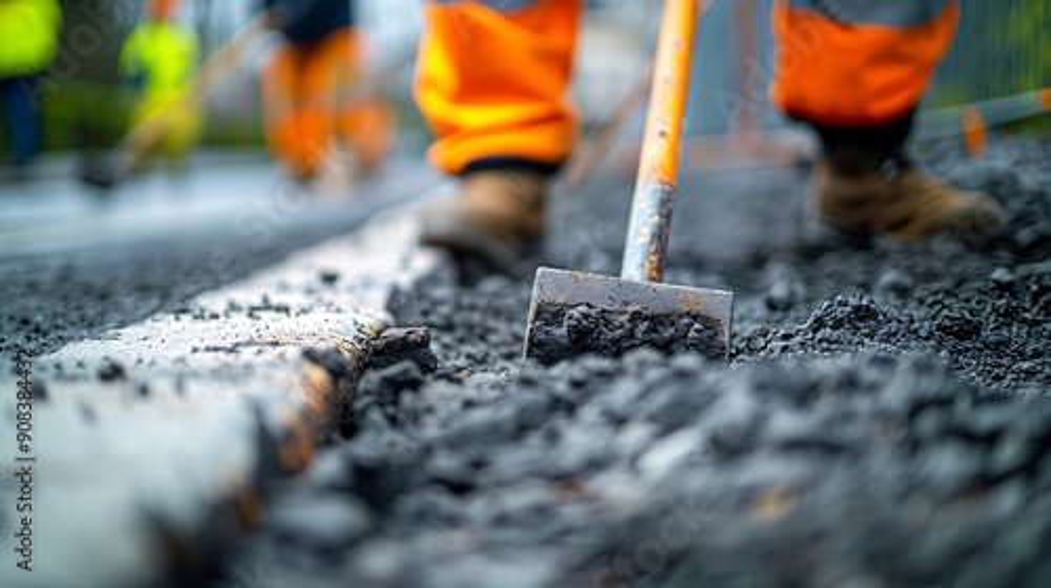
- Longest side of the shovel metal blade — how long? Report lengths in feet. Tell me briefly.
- About 0.8 ft.
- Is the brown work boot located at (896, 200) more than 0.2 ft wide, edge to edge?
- yes
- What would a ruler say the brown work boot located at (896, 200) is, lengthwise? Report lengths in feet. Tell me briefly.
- Approximately 0.9 ft.
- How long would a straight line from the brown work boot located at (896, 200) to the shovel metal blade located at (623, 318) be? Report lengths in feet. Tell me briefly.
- Roughly 2.0 ft.
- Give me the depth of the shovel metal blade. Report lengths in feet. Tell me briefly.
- Roughly 5.6 ft from the viewpoint.
